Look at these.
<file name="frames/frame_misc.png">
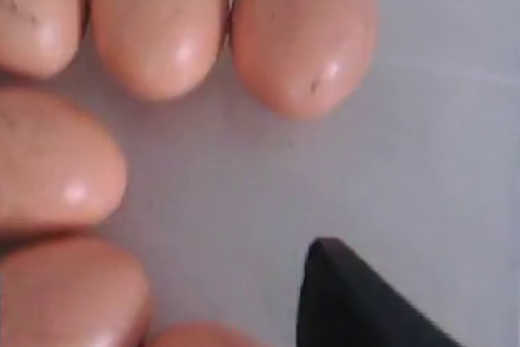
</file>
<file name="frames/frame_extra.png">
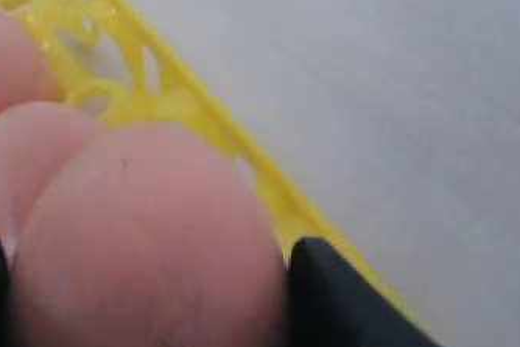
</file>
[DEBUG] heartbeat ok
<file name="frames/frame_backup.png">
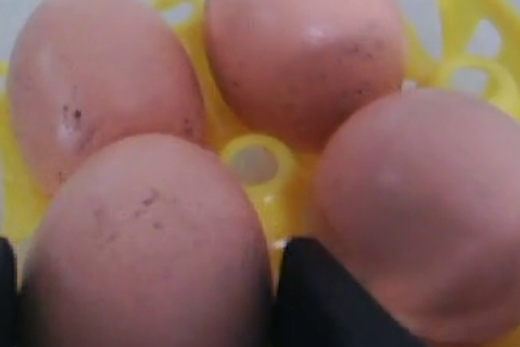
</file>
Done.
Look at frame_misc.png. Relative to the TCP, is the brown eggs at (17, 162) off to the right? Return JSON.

{"estimate": false}

